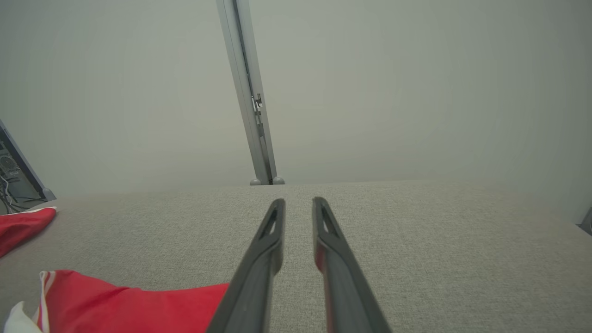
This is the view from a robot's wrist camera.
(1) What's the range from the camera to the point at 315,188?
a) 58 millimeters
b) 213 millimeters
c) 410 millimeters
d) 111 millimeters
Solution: c)
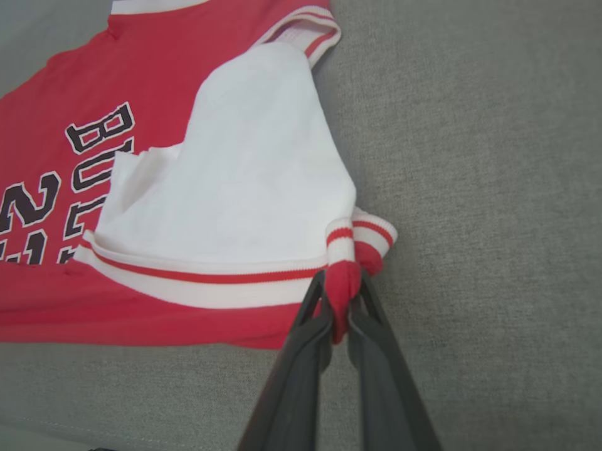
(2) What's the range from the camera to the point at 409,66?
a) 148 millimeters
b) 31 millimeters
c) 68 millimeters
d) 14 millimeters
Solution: a)
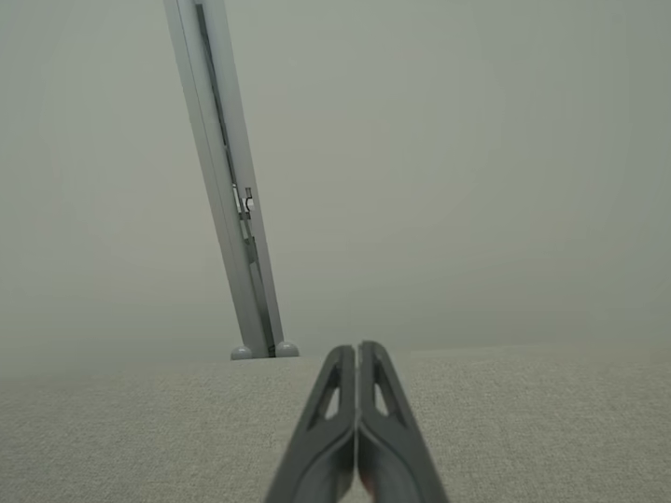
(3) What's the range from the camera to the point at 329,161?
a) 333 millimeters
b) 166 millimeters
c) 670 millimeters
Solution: c)
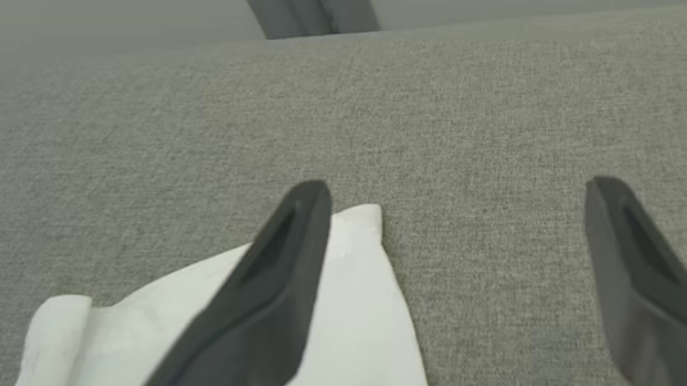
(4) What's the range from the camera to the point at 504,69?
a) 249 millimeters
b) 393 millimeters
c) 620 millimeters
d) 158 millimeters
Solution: a)
